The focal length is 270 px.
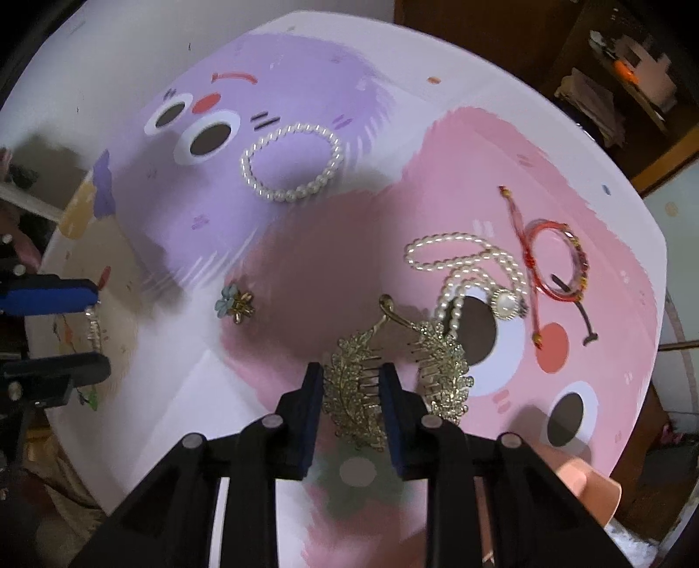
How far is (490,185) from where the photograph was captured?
16.1 cm

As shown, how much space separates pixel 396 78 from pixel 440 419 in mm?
268

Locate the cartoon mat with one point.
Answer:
(306,53)

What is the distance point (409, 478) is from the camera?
0.212 feet

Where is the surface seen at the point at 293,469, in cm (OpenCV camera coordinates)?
(-1.6, 4.8, 6.4)

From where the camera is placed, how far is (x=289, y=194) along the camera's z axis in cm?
15.7

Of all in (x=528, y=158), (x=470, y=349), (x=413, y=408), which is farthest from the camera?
(x=528, y=158)

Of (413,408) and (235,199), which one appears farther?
(235,199)

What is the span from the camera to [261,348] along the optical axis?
0.479 feet

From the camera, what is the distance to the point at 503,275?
150 mm

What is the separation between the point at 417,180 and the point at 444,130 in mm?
62

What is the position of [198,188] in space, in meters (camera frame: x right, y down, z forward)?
(-0.115, -0.085, 0.166)

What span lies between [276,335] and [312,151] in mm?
128

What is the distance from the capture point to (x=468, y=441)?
6.9 cm

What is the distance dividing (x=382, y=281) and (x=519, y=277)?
92 mm

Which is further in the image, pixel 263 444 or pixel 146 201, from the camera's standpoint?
pixel 146 201

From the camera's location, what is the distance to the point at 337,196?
161 millimetres

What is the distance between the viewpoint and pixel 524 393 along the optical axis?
13.7 cm
